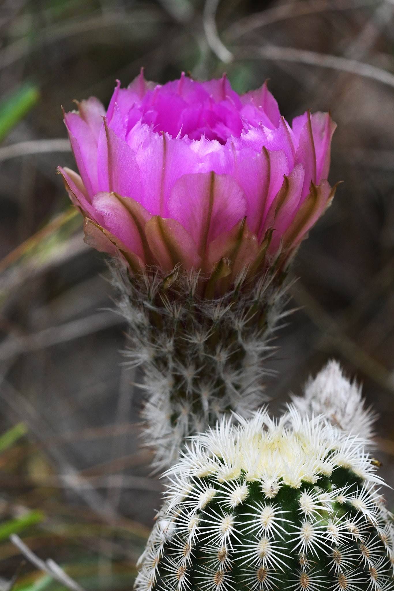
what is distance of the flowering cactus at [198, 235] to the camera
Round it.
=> 16 centimeters
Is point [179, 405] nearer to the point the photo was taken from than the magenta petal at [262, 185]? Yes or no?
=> no
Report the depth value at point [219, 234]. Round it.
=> 16 centimeters
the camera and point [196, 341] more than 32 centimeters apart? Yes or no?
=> no
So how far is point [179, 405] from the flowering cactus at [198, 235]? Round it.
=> 5 centimeters
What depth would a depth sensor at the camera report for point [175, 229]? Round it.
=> 16 centimeters
